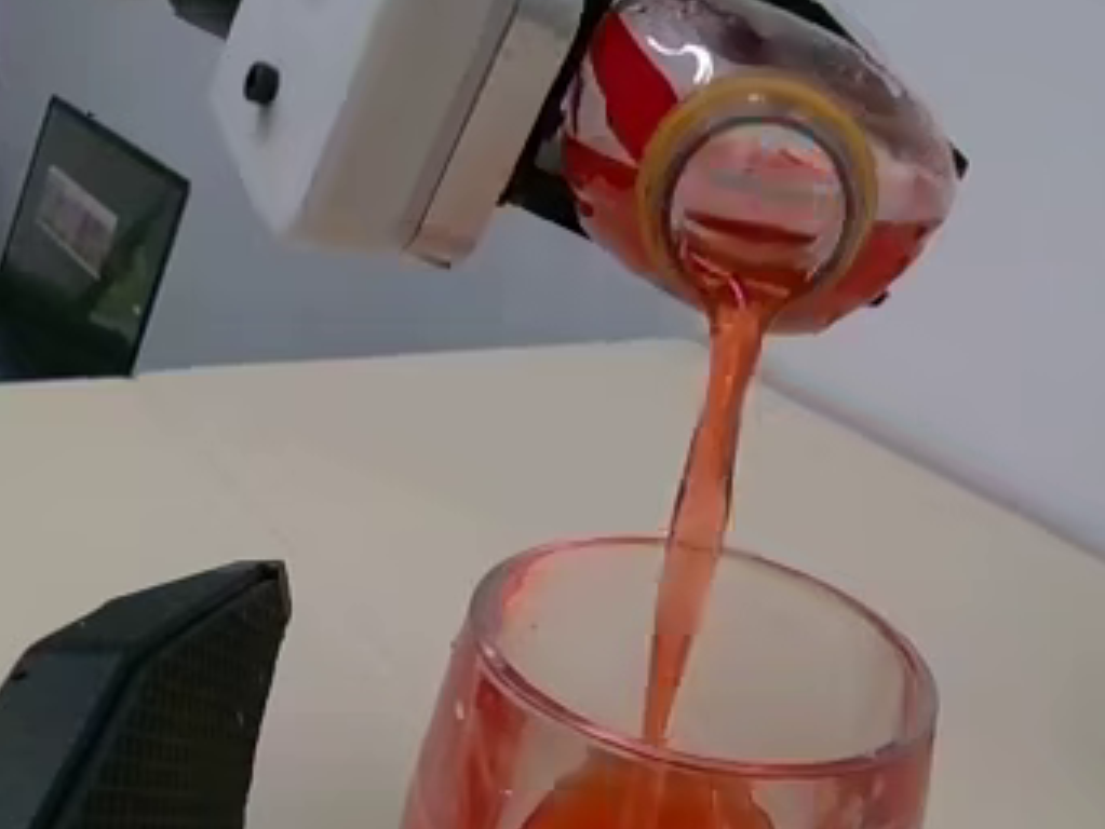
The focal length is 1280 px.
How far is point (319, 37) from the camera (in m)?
0.162
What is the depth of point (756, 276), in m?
0.166
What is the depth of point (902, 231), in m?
0.169
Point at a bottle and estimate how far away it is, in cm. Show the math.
Position in the image: (746, 157)
Endpoints: (684, 295), (819, 26)
Apparent span = √((819 − 684)² + (295 − 26)²) = 301 px
Real span ≈ 3.9 cm
Depth = focal length × real span ÷ apparent span = 1280 × 3.9 ÷ 301 = 16.6 cm
